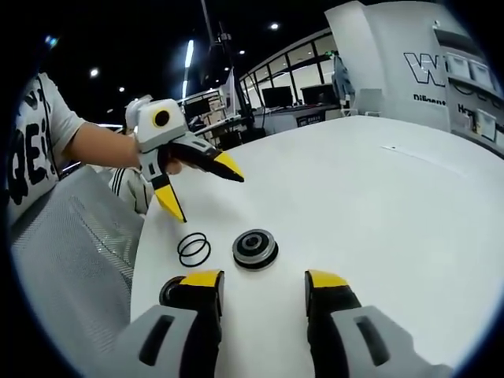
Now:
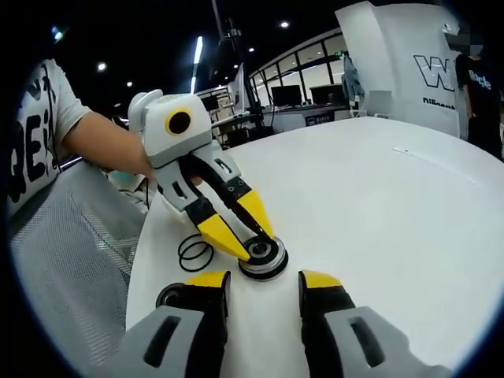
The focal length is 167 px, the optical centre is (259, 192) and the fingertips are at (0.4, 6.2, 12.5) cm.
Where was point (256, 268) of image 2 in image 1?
[248, 259]
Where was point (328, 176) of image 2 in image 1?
[319, 176]
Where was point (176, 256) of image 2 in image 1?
[175, 254]
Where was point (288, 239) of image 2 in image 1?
[280, 234]
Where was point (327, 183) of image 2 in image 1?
[318, 182]
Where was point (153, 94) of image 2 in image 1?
[145, 99]
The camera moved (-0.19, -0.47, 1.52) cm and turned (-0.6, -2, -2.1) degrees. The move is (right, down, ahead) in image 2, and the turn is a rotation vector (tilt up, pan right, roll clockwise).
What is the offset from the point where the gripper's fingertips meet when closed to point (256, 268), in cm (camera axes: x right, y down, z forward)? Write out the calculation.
In image 1: (248, 259)
Lens distortion: too large to triangulate
Depth ~ 12.3 cm
Right of the camera ~ -0.3 cm
Down from the camera ~ 6.1 cm
From the fingertips = (right, down, depth) - fingertips = (-0.3, 6.1, 12.3) - (0.4, 6.2, 12.5) = (-0.7, -0.1, -0.2) cm
Is that point where the fingertips would close? yes
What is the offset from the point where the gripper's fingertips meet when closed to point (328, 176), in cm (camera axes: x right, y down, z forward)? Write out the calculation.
In image 1: (319, 176)
Lens distortion: small
Corrected for the turn = (319, 176) rotated by (0.6, 2, 2.1) degrees = (326, 176)
Shift in x = 326 - 328 = -2 px, too small to triangulate
Depth ~ 26.1 cm
Right of the camera ~ 11.5 cm
Down from the camera ~ -2.7 cm
From the fingertips = (right, down, depth) - fingertips = (11.5, -2.7, 26.1) - (0.4, 6.2, 12.5) = (11.1, -8.9, 13.6) cm
Is that point where the fingertips would close? no
